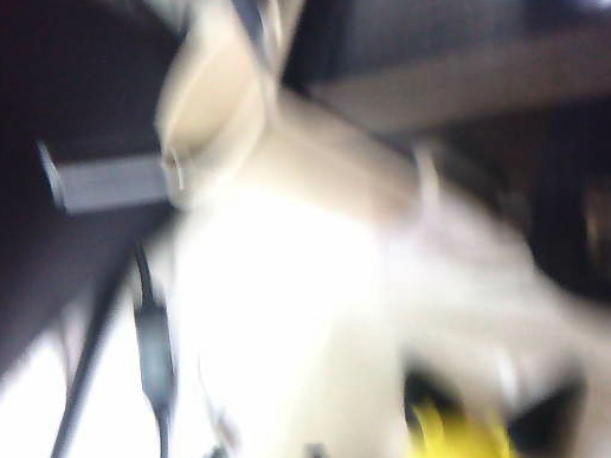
1. The spot at (39, 273) is how far from the camera? Use centimeters.
about 35.4 centimetres
2. i need the depth for the spot at (203, 324)
Use centimeters.
about 32.6 centimetres
3. In this picture, how far from the camera is the spot at (13, 346)? Use centimeters.
about 41.8 centimetres
4. the spot at (232, 20) further than 30 centimetres from cam
(yes/no)
no
5. What distance is the spot at (165, 432) from the camera at? Use centimeters.
about 31.7 centimetres
6. What is the Euclidean distance between the spot at (316, 239) and the spot at (165, 432)? Use centimeters.
about 15.2 centimetres
7. From this vantage point, how far off is the spot at (316, 239)? Use centimeters.
about 27.0 centimetres
8. How far is the spot at (267, 401) from me, looking through this camera? Use centimeters.
about 25.8 centimetres
